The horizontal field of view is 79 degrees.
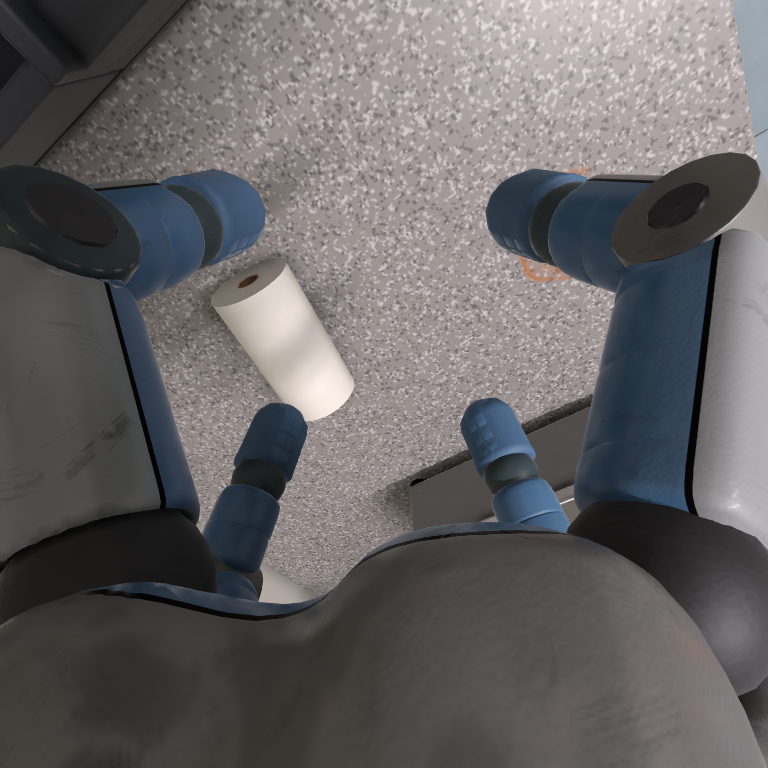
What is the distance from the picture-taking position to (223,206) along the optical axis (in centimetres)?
10.8

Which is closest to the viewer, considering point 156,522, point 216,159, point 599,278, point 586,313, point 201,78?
point 156,522

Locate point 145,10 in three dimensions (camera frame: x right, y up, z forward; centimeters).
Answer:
(-10.8, 17.0, 21.1)

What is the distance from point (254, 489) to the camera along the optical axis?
153 mm

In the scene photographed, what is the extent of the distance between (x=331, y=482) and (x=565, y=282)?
1.025ft

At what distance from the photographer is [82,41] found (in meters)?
0.210

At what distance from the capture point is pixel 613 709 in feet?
0.087

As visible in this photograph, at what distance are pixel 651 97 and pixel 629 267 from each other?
29.7cm

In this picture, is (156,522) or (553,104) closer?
(156,522)

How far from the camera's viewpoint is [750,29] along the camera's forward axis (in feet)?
3.287

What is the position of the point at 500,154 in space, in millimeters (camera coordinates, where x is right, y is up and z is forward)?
(77, 152, 307)

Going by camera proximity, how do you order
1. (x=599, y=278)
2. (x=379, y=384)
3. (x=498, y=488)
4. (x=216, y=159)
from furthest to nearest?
(x=379, y=384) → (x=216, y=159) → (x=498, y=488) → (x=599, y=278)

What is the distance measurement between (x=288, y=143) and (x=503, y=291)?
19.0 centimetres

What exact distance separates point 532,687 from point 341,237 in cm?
33.9

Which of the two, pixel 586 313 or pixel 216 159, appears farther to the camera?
pixel 586 313

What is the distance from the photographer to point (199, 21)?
26.1 centimetres

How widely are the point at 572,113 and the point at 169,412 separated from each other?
0.324 meters

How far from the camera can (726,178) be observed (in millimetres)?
67

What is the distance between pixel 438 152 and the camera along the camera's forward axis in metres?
0.306

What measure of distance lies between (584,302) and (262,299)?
0.254 metres

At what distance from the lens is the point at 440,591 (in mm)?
32

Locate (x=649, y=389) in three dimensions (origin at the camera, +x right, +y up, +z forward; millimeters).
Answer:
(32, -1, 57)

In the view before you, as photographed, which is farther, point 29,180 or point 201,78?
point 201,78
